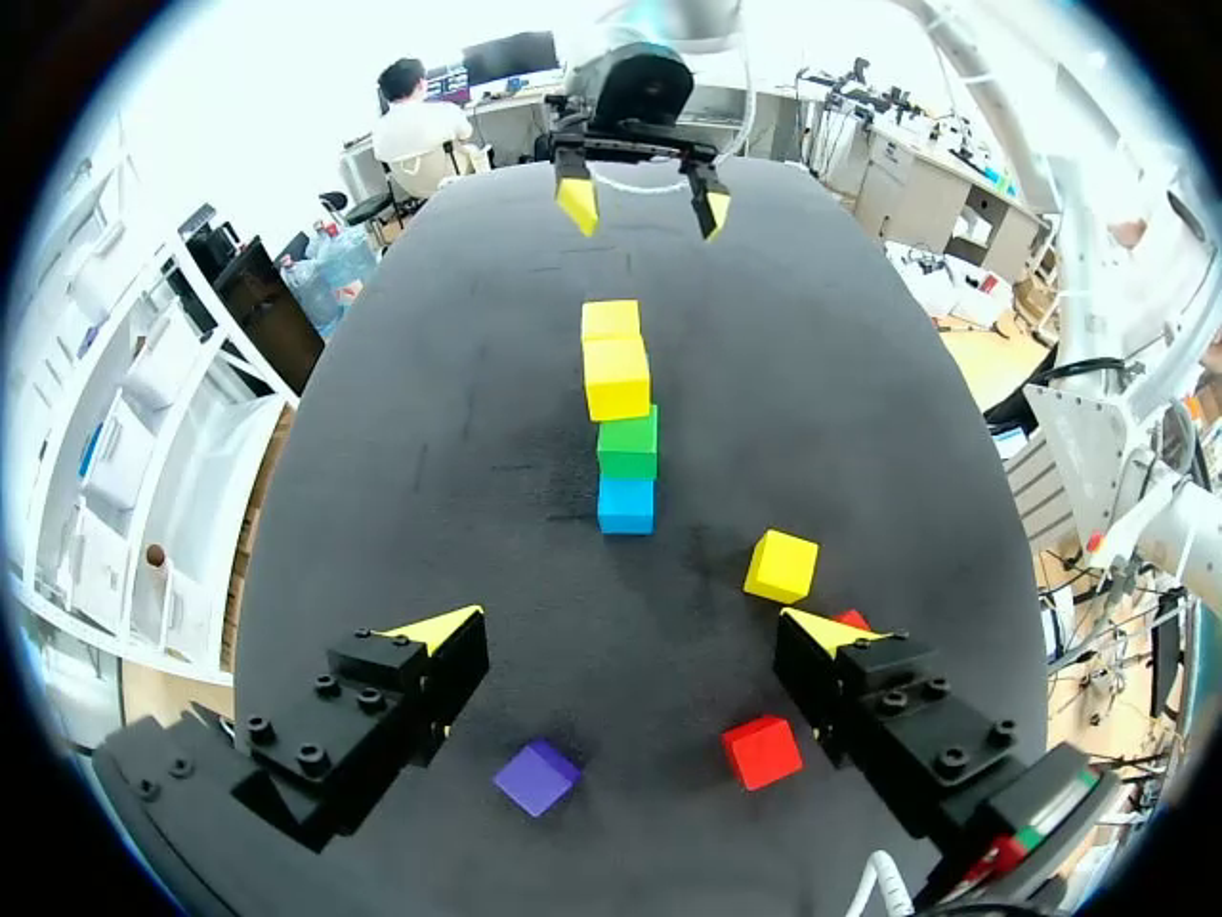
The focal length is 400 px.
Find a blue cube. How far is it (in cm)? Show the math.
Location: (625, 501)
Edge pixels: (598, 505), (653, 505)
Apparent size = 653 - 598 = 55 px
Actual size ~ 3.0 cm
Depth = focal length * actual size / apparent size = 400 * 3.0 / 55 = 21.8 cm
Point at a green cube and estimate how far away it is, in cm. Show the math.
Location: (625, 440)
Edge pixels: (598, 442), (657, 442)
Apparent size = 657 - 598 = 59 px
Actual size ~ 3.0 cm
Depth = focal length * actual size / apparent size = 400 * 3.0 / 59 = 20.3 cm
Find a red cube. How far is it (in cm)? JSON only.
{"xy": [760, 746], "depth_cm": 15.4}
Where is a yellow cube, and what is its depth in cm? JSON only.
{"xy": [783, 558], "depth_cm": 20.1}
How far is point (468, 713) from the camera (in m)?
0.19
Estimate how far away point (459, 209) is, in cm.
48.8
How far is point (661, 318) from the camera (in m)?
0.33
